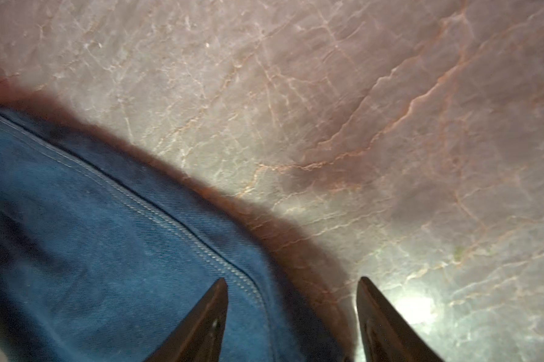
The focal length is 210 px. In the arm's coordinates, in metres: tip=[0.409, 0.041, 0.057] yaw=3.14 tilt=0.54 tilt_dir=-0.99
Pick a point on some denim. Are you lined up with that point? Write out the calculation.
Denim: at (116, 246)
Spot straight below the gripper: (308, 252)
Error right in the picture ≈ -0.152 m
Error up in the picture ≈ -0.006 m (as if seen from straight overhead; perspective puts the point's pixel above the landing spot)
Picture right, in the arm's axes = (cos(yaw), sin(yaw)) = (cos(3.14), sin(3.14)) = (-1.000, 0.002)
Picture up, in the arm's axes = (-sin(yaw), cos(yaw)) = (-0.002, -1.000)
Move = error right * picture right + error up * picture up = -0.152 * (-1.000, 0.002) + (-0.006) * (-0.002, -1.000) = (0.152, 0.006) m
Target = tip + move = (0.409, 0.041) + (0.152, 0.006) = (0.561, 0.047) m
Distance to move = sqrt(0.152^2 + 0.006^2) = 0.152 m
Lined up (within 0.02 m)? 0.152 >= 0.02, so no
